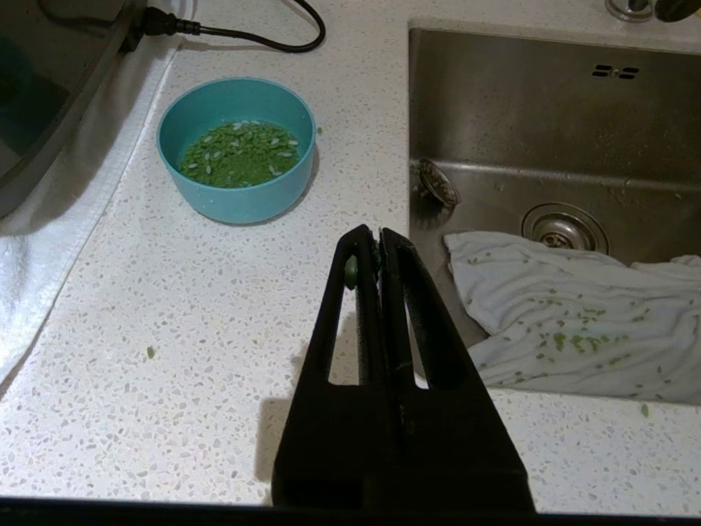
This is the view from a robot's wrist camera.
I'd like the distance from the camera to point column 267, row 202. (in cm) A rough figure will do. 31 centimetres
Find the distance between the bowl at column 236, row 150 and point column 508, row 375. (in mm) 324 millimetres
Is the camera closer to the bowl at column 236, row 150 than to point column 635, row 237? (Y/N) Y
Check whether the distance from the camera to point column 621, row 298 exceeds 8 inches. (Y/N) Y
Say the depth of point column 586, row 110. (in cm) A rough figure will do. 54 centimetres
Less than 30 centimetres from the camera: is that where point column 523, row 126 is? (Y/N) N
